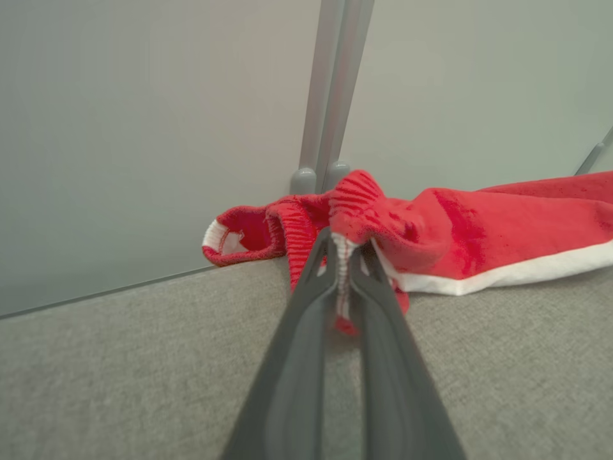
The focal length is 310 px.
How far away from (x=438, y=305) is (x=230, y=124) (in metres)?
0.31

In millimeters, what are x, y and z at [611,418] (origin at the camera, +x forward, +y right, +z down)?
(100, 110, 69)

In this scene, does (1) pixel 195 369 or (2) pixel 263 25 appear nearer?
(1) pixel 195 369

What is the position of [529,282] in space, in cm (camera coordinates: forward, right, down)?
(16.7, 12.6, 3.0)

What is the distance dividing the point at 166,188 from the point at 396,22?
0.35 metres

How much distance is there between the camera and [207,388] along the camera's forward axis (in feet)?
0.33

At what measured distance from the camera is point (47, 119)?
0.29m

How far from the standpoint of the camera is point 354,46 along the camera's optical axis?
0.37 meters

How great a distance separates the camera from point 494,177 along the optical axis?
2.303 feet

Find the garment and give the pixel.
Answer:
(486, 223)

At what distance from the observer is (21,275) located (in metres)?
0.38

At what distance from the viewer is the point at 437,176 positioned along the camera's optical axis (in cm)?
60.6

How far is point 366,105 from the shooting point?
1.423 feet

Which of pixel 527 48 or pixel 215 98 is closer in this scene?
pixel 215 98

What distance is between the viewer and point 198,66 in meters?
0.32

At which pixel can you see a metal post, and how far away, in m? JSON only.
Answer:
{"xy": [334, 98], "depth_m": 0.405}

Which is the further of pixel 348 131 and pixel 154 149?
pixel 348 131

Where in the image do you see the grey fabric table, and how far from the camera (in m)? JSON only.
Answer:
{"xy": [562, 358], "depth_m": 0.123}

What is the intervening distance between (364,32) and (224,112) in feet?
0.64

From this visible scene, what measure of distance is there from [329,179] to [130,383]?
410mm
